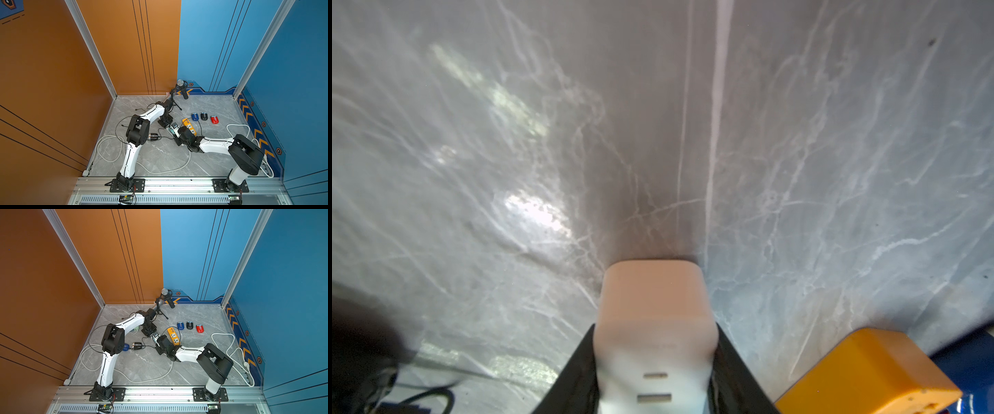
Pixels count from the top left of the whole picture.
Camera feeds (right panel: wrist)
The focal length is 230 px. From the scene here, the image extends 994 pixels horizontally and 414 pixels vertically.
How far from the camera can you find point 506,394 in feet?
0.41

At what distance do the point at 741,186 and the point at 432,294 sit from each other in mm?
120

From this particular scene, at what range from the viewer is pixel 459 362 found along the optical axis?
0.11 m

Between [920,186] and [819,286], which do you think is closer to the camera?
[920,186]

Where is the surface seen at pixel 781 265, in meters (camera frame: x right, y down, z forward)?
(0.055, 0.025, 0.102)

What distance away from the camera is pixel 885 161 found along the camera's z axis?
8.3 centimetres

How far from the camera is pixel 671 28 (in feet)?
0.19

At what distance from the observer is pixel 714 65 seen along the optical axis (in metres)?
0.06

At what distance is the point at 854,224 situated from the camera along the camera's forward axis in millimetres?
97

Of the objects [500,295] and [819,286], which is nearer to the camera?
[500,295]

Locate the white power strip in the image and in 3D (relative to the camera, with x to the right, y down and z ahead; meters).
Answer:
(655, 304), at (0.000, 0.029, 0.072)

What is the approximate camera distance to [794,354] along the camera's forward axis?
143mm

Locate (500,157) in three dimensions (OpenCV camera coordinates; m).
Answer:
(-0.045, -0.012, 0.067)

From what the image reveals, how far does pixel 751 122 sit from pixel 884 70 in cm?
4.1

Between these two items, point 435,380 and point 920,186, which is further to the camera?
point 435,380

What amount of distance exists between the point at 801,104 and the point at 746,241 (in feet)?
0.16

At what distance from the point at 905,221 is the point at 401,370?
9.14 inches

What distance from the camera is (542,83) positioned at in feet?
0.19
